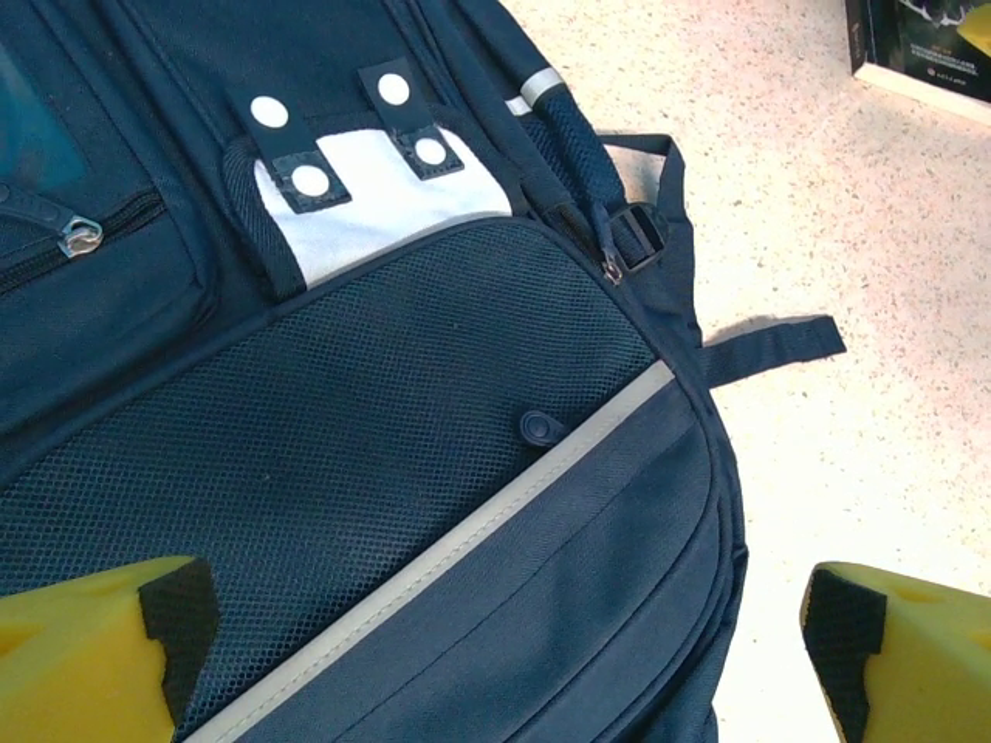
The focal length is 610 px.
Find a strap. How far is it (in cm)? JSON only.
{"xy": [740, 356], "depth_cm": 33.7}
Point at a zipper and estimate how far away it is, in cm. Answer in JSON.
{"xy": [78, 236], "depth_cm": 20.1}
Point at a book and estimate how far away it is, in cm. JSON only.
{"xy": [923, 50], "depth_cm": 47.0}
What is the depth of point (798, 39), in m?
0.452
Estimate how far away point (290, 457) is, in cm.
19.5
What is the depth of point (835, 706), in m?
0.085
